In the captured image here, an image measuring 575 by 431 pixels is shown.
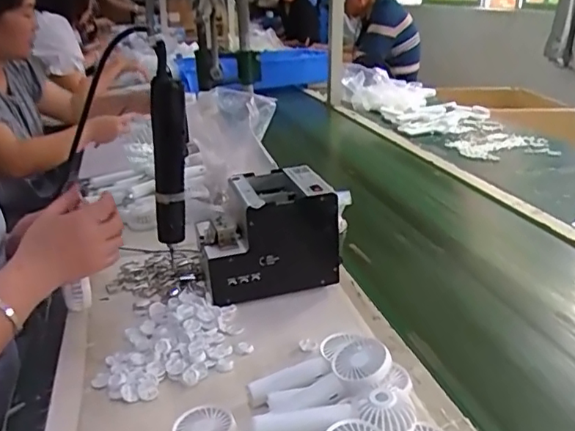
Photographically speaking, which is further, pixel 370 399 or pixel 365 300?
pixel 365 300

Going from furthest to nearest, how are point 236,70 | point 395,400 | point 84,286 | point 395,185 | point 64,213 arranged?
point 236,70 → point 395,185 → point 84,286 → point 64,213 → point 395,400

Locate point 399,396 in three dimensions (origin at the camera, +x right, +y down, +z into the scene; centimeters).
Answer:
(9.8, 15.9, 49.1)

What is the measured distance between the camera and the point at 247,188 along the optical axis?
0.75 meters

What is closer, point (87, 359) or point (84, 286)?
point (87, 359)

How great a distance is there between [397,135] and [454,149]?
233 millimetres

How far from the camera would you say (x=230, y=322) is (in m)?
0.71

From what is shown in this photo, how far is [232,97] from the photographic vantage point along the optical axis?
1.00 m

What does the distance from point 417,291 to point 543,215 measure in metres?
0.38

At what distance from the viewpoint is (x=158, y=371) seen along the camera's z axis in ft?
2.02

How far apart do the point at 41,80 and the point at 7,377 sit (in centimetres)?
107.4

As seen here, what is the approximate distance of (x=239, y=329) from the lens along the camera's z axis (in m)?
0.70

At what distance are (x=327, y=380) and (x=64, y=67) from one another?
163.8cm

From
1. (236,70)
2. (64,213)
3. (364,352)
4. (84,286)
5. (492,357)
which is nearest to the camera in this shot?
(364,352)

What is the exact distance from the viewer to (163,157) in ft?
2.13

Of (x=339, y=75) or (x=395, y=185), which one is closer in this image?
(x=395, y=185)

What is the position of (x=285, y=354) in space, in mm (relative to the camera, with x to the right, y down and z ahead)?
(-2, 163, 655)

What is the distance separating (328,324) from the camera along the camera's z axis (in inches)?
26.93

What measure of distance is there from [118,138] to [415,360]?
3.335 ft

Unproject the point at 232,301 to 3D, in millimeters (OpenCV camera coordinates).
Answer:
(-74, 115, 746)

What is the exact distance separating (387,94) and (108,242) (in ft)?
5.13

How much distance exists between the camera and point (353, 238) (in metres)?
0.96

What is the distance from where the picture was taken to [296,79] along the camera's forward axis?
224.2cm
